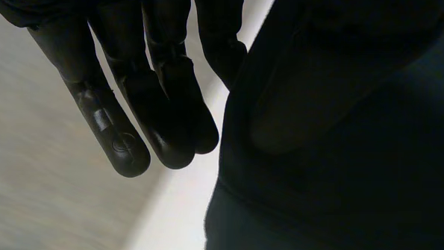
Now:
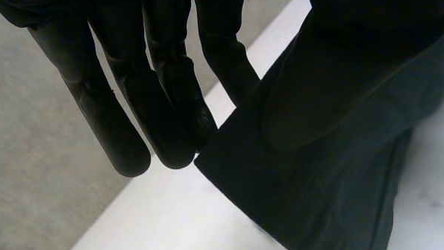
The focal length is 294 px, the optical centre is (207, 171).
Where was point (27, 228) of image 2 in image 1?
[72, 235]
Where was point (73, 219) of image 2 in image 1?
[120, 214]
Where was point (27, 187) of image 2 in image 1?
[58, 188]
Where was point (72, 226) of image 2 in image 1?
[121, 222]
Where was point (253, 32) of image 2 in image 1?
out of view
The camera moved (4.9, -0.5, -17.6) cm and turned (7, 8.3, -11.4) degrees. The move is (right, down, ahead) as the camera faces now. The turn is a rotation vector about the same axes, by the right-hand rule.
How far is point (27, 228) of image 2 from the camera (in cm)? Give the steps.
Same point in image 1: (72, 235)
Lens distortion: small
Corrected for the turn = (72, 235) rotated by (-7, -8.3, 11.4) degrees = (-4, 245)
Parallax in x = -4 − 27 = -31 px
Pixels from centre = -4 − 207 = -211 px
Depth = (focal length × move right − pixels from centre × move ahead) / parallax = (294 × 4.9 − (-211) × (-17.6)) / (-31) = (1440.6 − 3713.6) / (-31) = -2273 / (-31) = 73.3 cm
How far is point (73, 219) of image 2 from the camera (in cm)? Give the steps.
Same point in image 1: (120, 214)
Lens distortion: small
Corrected for the turn = (120, 214) rotated by (-7, -8.3, 11.4) degrees = (58, 231)
Parallax in x = 58 − 73 = -15 px
Pixels from centre = 58 − 207 = -149 px
Depth = (focal length × move right − pixels from centre × move ahead) / parallax = (294 × 4.9 − (-149) × (-17.6)) / (-15) = (1440.6 − 2622.4) / (-15) = -1181.8 / (-15) = 78.8 cm
